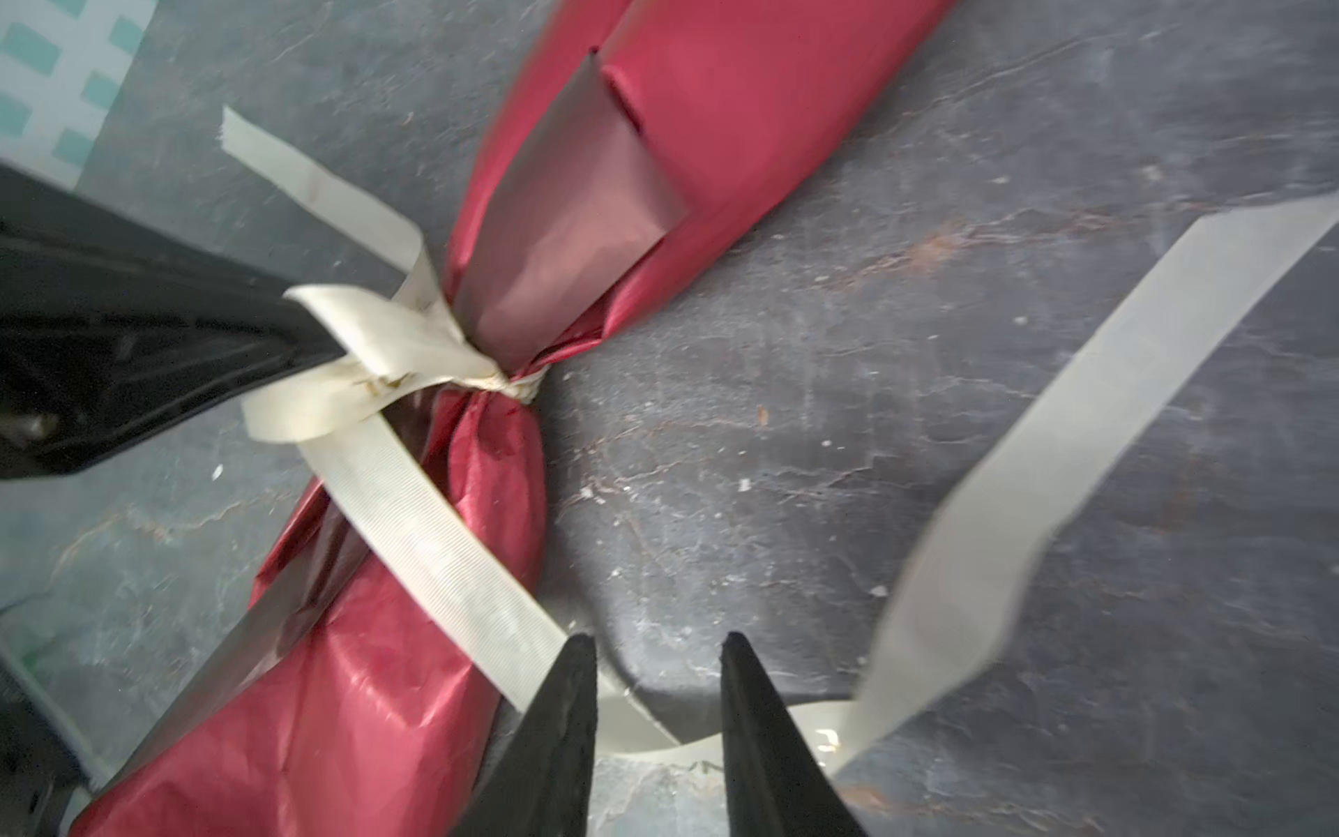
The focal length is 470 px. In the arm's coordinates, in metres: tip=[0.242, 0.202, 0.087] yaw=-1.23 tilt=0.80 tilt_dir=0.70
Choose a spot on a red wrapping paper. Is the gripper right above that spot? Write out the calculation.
Red wrapping paper: at (346, 748)
Spot straight below the gripper: (727, 611)
Gap right in the picture ≈ -0.125 m
Gap up in the picture ≈ -0.041 m
Picture right, in the arm's axes = (cos(yaw), sin(yaw)) = (cos(-1.23), sin(-1.23)) = (0.334, -0.942)
Picture up, in the arm's axes = (-sin(yaw), cos(yaw)) = (0.942, 0.334)
Move = gap right * picture right + gap up * picture up = -0.125 * (0.334, -0.942) + (-0.041) * (0.942, 0.334) = (-0.080, 0.104) m
Target = tip + move = (0.242, 0.202) + (-0.080, 0.104) = (0.162, 0.306) m
Length of the move = sqrt((-0.080)^2 + 0.104^2) = 0.131 m
Lined up (within 0.02 m)? 0.131 >= 0.02, so no
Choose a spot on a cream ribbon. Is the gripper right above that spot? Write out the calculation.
Cream ribbon: at (946, 620)
Spot straight below the gripper: (727, 611)
Gap right in the picture ≈ 0.068 m
Gap up in the picture ≈ 0.000 m
Picture right, in the arm's axes = (cos(yaw), sin(yaw)) = (cos(-1.23), sin(-1.23)) = (0.334, -0.942)
Picture up, in the arm's axes = (-sin(yaw), cos(yaw)) = (0.942, 0.334)
Move = gap right * picture right + gap up * picture up = 0.068 * (0.334, -0.942) + 0.000 * (0.942, 0.334) = (0.023, -0.064) m
Target = tip + move = (0.242, 0.202) + (0.023, -0.064) = (0.265, 0.138) m
Length of the move = sqrt(0.023^2 + (-0.064)^2) = 0.068 m
Lined up (within 0.02 m)? 0.068 >= 0.02, so no
